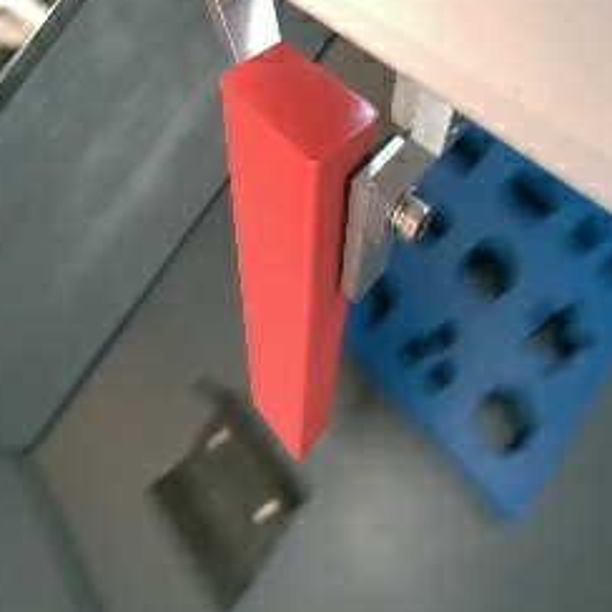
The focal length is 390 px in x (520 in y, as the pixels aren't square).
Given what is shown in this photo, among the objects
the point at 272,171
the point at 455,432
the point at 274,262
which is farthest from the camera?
the point at 455,432

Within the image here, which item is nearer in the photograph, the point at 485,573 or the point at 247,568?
the point at 485,573

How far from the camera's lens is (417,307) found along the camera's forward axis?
356 mm

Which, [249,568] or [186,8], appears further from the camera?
[186,8]

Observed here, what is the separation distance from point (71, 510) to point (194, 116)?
0.374 metres

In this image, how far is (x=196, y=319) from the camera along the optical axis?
459 mm

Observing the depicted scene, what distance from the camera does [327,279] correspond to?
133mm

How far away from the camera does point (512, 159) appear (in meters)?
0.365

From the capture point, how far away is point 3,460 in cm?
46.1

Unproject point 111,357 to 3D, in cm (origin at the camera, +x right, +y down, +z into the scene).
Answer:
(-24.0, 4.8, 47.5)

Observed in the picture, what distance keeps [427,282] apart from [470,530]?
0.561 feet

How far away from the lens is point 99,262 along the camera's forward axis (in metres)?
0.454

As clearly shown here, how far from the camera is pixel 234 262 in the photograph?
0.466 metres

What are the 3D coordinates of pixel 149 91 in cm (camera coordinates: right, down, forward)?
(-18.0, -18.5, 44.1)

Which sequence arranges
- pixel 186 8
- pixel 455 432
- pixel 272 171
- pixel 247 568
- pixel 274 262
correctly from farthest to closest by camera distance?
pixel 186 8 > pixel 247 568 > pixel 455 432 > pixel 274 262 > pixel 272 171

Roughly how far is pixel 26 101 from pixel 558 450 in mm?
561

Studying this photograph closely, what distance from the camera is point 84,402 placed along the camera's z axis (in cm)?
47.0

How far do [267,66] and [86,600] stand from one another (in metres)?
0.471

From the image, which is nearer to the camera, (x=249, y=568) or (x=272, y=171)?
(x=272, y=171)

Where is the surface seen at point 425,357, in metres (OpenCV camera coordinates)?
(0.105, 0.034, 0.348)

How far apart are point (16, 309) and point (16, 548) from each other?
196mm

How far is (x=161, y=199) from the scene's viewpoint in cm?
46.5

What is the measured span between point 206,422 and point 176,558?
10.8cm
